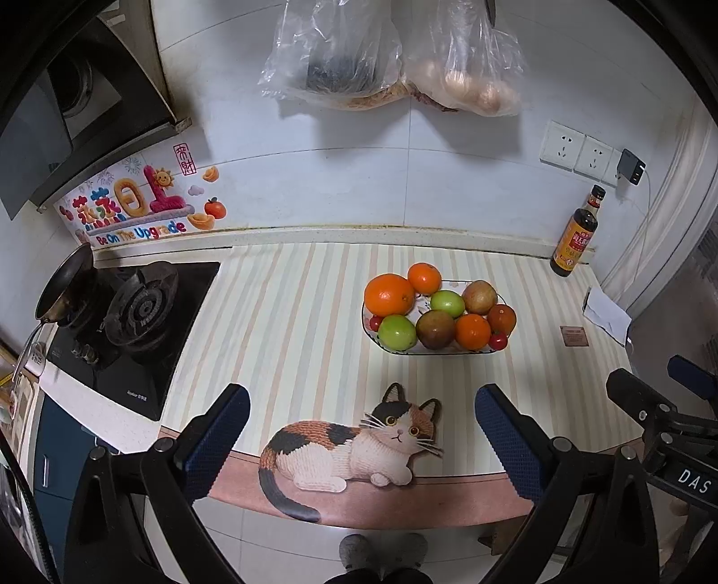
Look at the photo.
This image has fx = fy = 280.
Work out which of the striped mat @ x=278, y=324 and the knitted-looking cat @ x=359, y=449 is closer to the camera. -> the knitted-looking cat
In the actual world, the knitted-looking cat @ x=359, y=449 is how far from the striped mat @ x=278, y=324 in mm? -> 276 millimeters
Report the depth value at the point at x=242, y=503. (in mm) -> 320 millimeters
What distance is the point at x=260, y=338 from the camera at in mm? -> 497 millimeters
